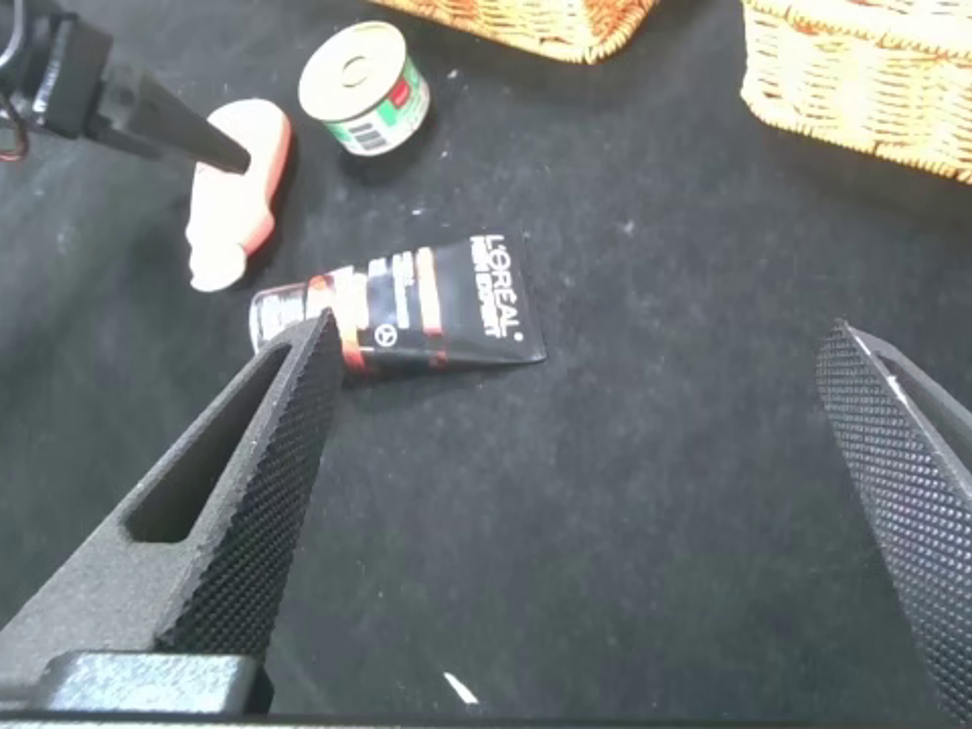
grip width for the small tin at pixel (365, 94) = 7.3 centimetres
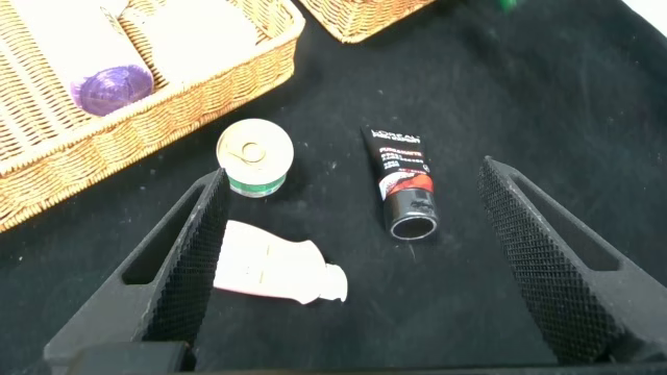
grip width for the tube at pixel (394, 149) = 4.8 centimetres
